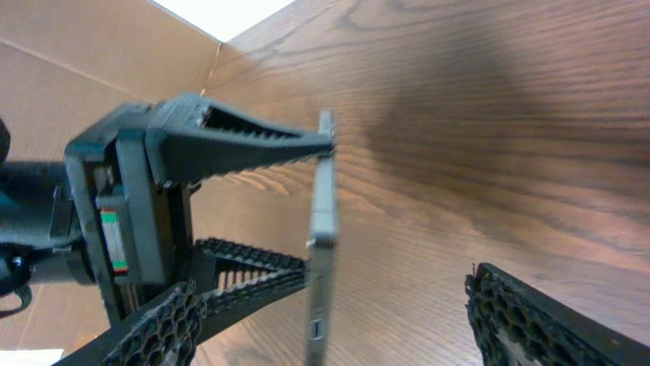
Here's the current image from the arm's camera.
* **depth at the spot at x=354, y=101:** 38 centimeters
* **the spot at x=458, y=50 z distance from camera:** 29 centimeters
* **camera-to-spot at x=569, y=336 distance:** 6 centimeters
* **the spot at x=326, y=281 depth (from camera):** 11 centimeters
